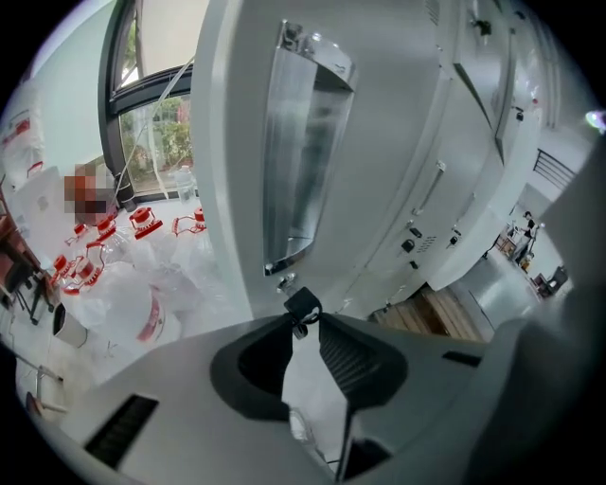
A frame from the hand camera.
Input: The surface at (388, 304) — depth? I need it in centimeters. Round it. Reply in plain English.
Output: Roughly 62 cm.
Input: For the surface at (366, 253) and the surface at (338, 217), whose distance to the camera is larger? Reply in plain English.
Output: The surface at (366, 253) sits farther back.
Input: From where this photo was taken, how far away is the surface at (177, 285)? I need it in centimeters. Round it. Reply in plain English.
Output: Close to 47 cm.
